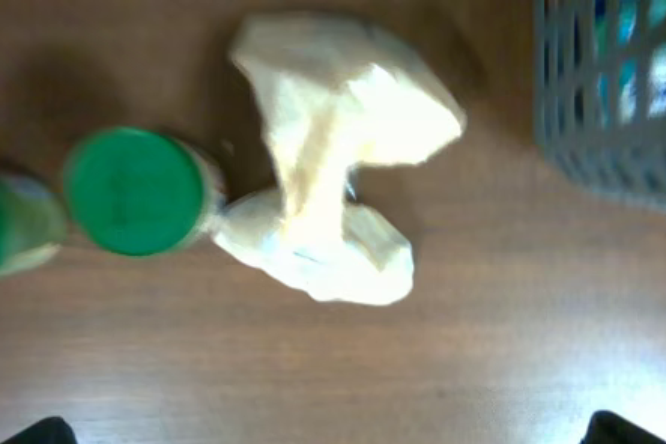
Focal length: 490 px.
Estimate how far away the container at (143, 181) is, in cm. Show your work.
True size ≈ 6.3 cm
Edges: (145, 131), (145, 255)
Size in the image = 255 − 131 = 124 px
Depth = focal length × true size ÷ size in the image = 490 × 6.3 ÷ 124 = 24.9 cm
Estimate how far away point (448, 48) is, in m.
0.32
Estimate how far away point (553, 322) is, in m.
0.36
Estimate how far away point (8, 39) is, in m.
0.31
